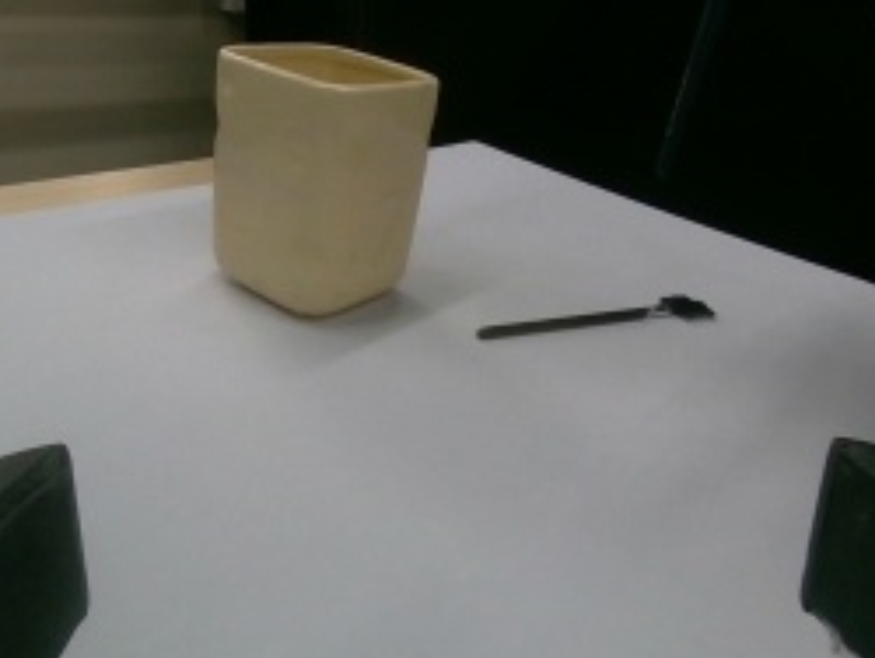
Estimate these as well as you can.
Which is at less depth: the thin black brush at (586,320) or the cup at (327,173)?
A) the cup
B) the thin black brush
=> A) the cup
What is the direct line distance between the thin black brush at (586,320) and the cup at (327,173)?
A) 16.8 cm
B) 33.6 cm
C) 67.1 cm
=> A) 16.8 cm
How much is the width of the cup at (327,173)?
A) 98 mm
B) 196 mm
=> A) 98 mm
